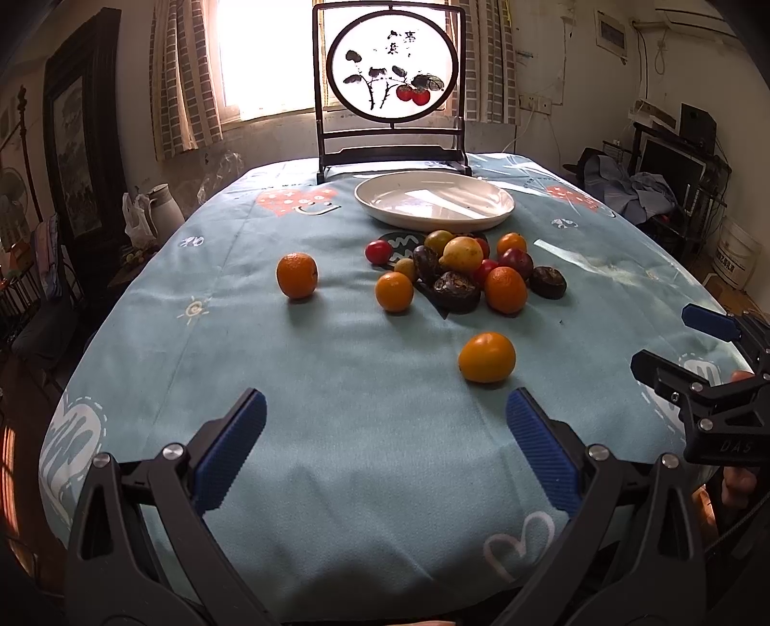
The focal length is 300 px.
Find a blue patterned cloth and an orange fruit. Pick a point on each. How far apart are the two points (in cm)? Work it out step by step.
Blue patterned cloth: pixel (386, 492), depth ≈ 14.2 cm
Orange fruit: pixel (295, 272), depth ≈ 26.8 cm
Difference in the image plane ≈ 16.0 cm
Depth difference = 26.8 − 14.2 = 12.6 cm
Straight-line distance = √(difference in the image plane² + depth difference²) = √(16.0² + 12.6²) = 20.4 cm
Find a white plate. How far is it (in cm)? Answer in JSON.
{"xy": [426, 201], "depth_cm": 47.8}
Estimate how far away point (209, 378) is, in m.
0.21
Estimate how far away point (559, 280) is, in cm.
27.7
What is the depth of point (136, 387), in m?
0.19
